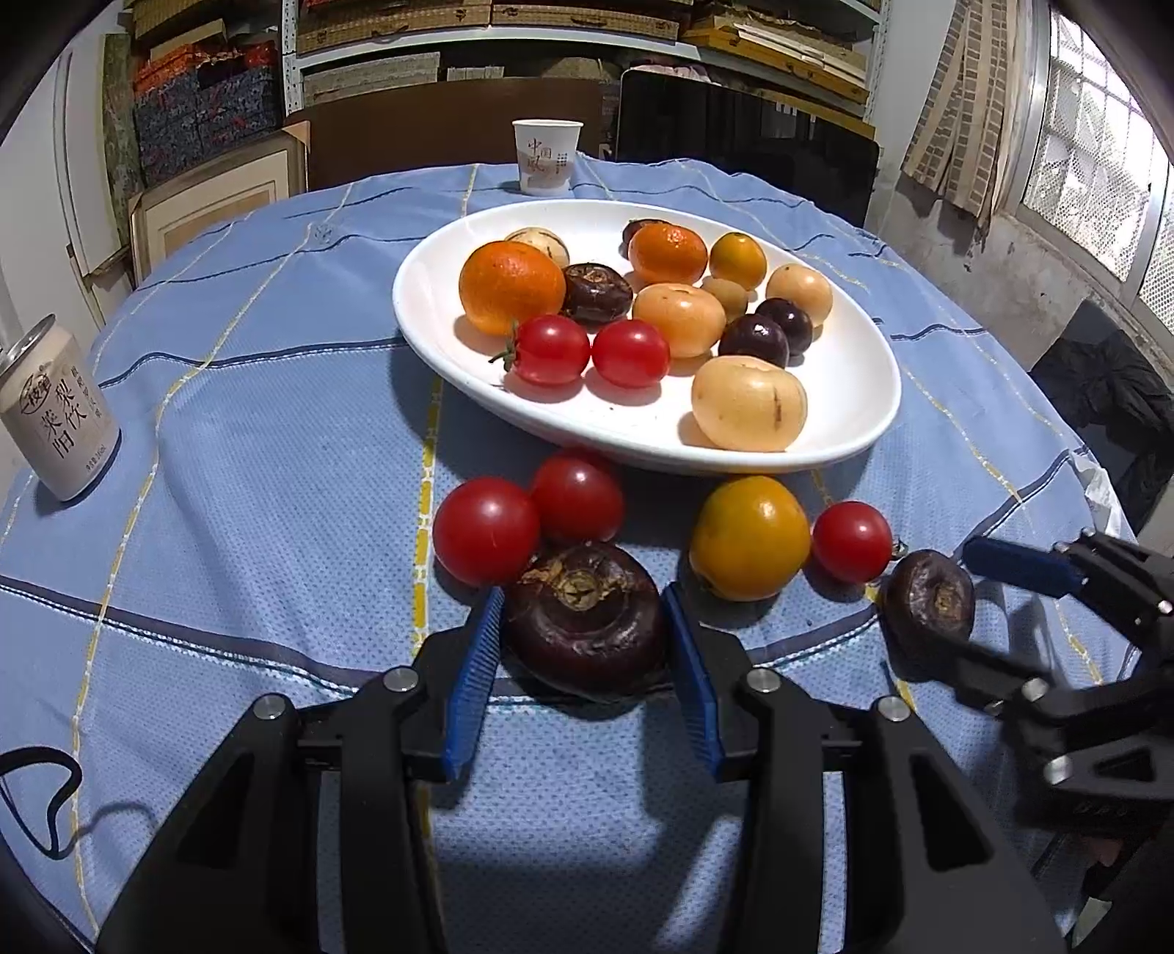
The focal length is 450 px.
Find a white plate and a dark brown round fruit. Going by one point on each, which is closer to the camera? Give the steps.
White plate: pixel (850, 376), depth ≈ 20.2 cm
Dark brown round fruit: pixel (580, 617), depth ≈ 10.6 cm
Comparison: 10.6 < 20.2
Closer: dark brown round fruit
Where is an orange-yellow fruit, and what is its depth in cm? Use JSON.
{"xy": [511, 282], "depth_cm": 17.1}
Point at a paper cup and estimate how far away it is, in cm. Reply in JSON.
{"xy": [548, 144], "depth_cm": 35.8}
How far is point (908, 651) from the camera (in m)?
0.12
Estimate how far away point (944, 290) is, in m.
1.07
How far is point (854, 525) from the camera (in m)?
0.13
